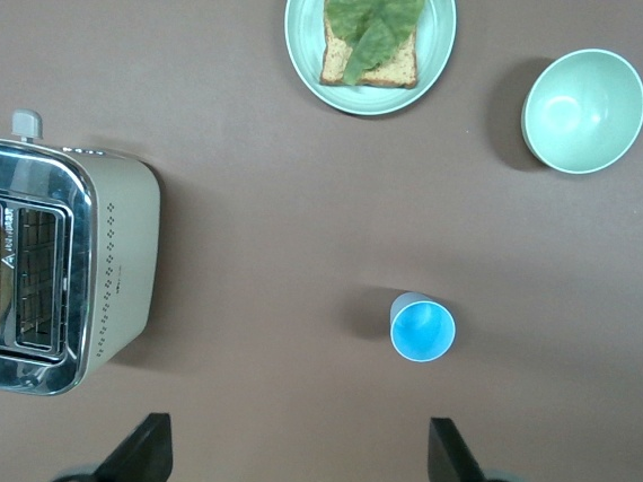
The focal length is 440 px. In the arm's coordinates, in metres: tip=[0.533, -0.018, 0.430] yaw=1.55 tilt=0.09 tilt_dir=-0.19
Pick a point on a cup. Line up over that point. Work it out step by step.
Cup: pixel (421, 324)
Spot straight below the gripper: (326, 264)
Gap right in the picture ≈ 0.128 m
Gap up in the picture ≈ -0.081 m
Picture right, in the arm's axes = (cos(yaw), sin(yaw)) = (cos(1.55), sin(1.55)) = (0.021, 1.000)
Picture up, in the arm's axes = (-sin(yaw), cos(yaw)) = (-1.000, 0.021)
Move = gap right × picture right + gap up × picture up = 0.128 × (0.021, 1.000) + (-0.081) × (-1.000, 0.021) = (0.084, 0.126) m
Goal = tip + move = (0.533, -0.018) + (0.084, 0.126) = (0.617, 0.108) m
Distance to move = √(0.084² + 0.126²) = 0.151 m
Lined up to begin with (within 0.02 m)? 0.151 ≥ 0.02, so no
